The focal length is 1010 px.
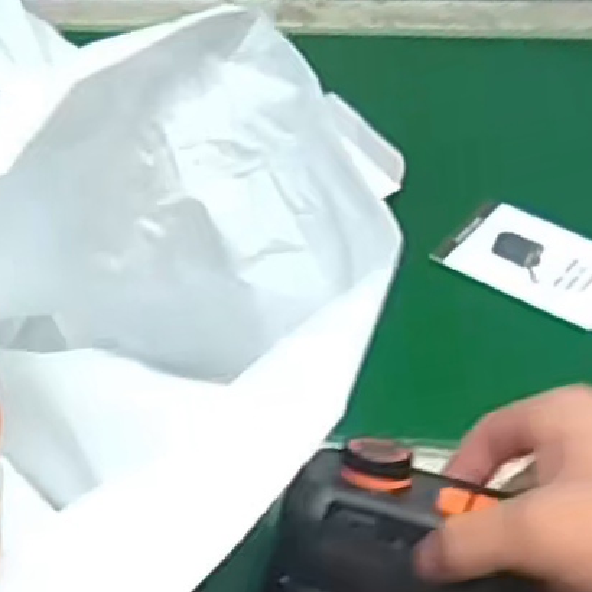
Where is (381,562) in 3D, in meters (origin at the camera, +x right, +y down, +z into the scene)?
(0.029, 0.091, 0.340)

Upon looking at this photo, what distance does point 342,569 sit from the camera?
1.123 feet

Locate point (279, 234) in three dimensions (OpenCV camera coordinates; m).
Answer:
(-0.003, -0.011, 0.190)

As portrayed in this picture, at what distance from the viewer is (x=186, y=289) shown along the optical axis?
0.21m

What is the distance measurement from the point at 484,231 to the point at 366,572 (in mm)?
326

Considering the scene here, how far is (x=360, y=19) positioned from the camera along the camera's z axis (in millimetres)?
805

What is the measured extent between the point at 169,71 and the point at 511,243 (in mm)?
457

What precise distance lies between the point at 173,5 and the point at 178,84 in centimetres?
68.3

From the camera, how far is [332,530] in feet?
1.13

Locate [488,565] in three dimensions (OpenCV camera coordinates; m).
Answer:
(0.059, 0.082, 0.307)

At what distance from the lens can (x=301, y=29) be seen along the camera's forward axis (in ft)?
2.67

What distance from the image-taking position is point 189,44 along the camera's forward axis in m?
0.18

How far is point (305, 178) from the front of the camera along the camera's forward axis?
0.604ft

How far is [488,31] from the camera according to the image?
0.81 metres

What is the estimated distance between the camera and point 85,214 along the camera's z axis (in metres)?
0.21
